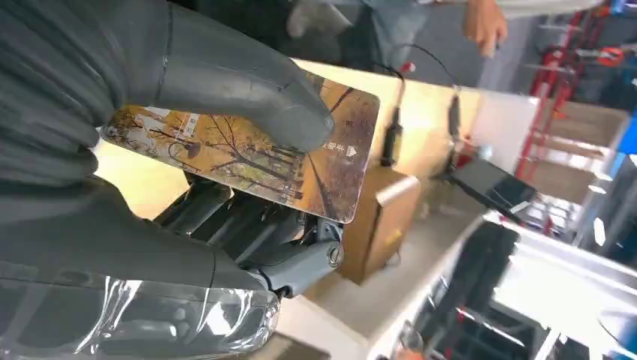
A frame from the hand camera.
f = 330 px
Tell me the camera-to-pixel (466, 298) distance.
29.7 in.

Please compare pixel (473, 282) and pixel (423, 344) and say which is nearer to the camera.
Pixel (423, 344).

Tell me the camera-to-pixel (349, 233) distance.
26.6 in.

